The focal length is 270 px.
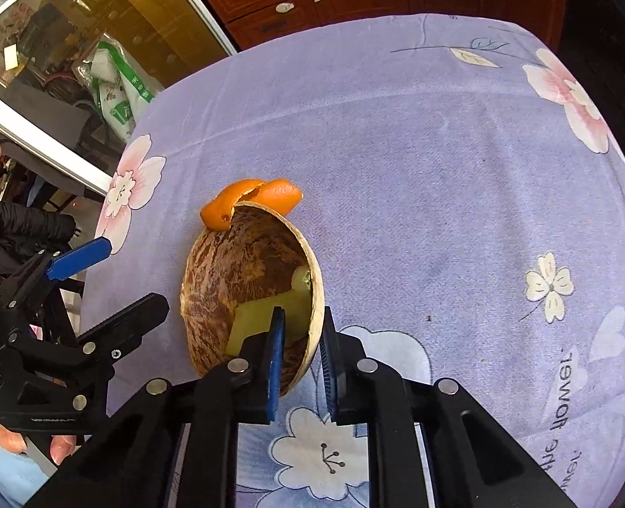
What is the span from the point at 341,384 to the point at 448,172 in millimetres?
137

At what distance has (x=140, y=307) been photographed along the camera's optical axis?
0.11 metres

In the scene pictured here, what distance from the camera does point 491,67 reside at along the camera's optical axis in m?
0.15

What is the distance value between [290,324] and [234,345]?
1.60 inches

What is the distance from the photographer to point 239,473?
12.4 cm

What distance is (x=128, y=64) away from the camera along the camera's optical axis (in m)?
0.54

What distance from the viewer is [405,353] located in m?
0.12

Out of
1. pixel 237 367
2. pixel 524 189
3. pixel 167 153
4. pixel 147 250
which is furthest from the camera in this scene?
pixel 167 153

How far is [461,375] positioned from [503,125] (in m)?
0.17

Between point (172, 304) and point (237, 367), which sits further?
point (172, 304)

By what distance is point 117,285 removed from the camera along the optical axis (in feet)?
0.68

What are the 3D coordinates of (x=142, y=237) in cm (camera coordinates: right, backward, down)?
(-15.9, -21.3, -1.5)

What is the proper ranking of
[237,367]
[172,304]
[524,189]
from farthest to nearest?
[172,304], [524,189], [237,367]

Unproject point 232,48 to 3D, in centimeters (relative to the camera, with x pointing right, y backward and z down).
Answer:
(-36.8, -93.8, -98.1)

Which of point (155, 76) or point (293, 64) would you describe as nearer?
point (293, 64)

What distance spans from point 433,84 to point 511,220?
0.13m

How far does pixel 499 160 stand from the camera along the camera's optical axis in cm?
13.4

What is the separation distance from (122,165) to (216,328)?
0.29m

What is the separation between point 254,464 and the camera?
124 millimetres

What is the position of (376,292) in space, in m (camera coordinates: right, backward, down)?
(0.034, -0.138, 0.020)

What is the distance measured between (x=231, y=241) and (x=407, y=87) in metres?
0.18

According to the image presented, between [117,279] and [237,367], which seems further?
[117,279]

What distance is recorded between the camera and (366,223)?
0.496ft
